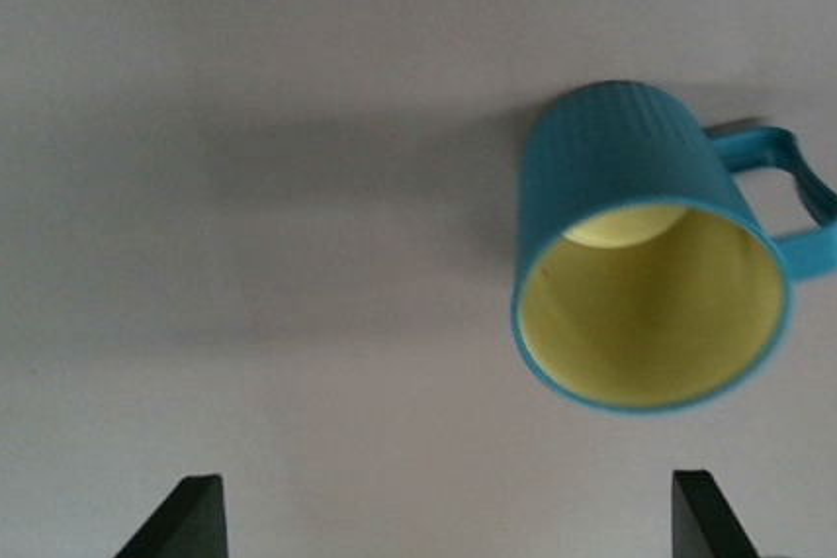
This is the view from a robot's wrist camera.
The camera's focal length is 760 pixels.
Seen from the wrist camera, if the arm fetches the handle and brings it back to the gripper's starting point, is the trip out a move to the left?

no

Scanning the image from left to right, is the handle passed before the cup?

no

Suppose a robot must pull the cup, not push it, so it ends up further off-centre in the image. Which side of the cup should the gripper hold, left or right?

right

